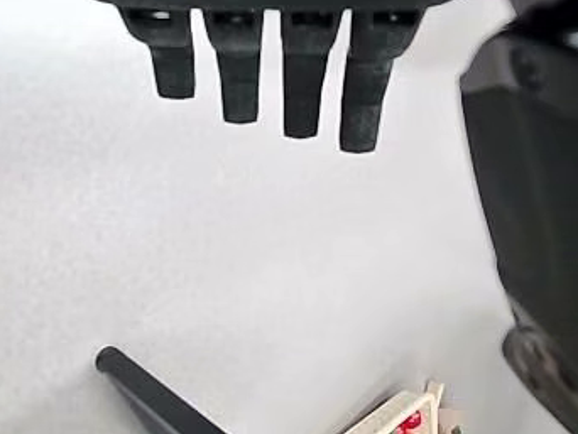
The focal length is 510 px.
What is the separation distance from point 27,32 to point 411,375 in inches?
47.50

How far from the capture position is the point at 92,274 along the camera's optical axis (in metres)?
0.621

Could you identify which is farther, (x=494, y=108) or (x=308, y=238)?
(x=308, y=238)

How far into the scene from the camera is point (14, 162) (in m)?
0.519

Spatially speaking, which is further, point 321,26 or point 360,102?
point 360,102

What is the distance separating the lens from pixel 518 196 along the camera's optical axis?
3.12 inches

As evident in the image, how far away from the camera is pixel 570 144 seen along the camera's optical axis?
67 millimetres

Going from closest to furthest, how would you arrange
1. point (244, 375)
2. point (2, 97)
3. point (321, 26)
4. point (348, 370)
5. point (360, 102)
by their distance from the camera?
point (321, 26) < point (360, 102) < point (2, 97) < point (244, 375) < point (348, 370)

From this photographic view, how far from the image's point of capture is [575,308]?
0.081m

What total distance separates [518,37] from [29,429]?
0.691 meters

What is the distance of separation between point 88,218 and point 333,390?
0.705 m

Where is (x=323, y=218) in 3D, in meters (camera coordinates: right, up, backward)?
(0.065, 0.000, -0.955)

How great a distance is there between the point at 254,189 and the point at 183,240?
5.79 inches

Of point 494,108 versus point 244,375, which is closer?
point 494,108

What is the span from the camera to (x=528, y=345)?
9.8 cm

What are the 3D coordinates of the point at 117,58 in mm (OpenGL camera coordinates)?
(-200, 187, -575)

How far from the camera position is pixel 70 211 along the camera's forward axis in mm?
580

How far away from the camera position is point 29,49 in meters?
0.502

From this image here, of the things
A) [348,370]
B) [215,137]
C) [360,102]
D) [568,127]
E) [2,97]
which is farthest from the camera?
[348,370]

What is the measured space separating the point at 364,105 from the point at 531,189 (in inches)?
2.99

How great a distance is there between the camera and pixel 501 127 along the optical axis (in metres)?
0.075

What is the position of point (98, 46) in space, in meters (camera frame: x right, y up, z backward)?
(-0.214, 0.194, -0.555)
